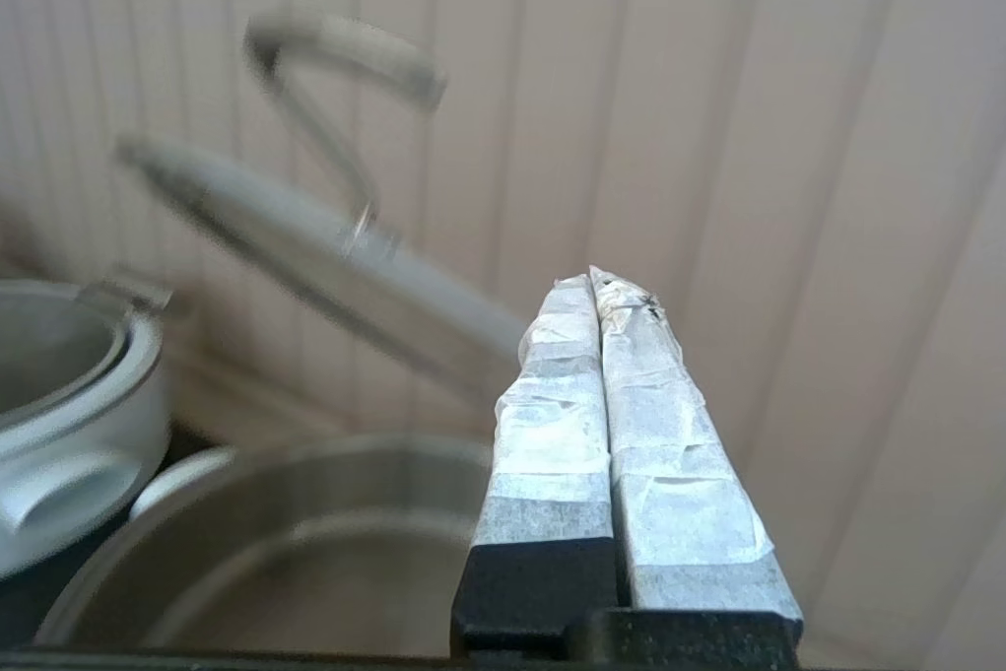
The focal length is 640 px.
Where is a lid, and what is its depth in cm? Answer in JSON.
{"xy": [14, 344], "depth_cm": 61.6}
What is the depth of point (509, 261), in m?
0.508
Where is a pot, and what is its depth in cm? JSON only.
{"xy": [40, 415], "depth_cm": 46.4}
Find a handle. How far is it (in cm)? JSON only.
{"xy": [57, 499], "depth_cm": 44.9}
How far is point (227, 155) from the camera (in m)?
0.626
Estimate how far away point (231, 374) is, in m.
0.728
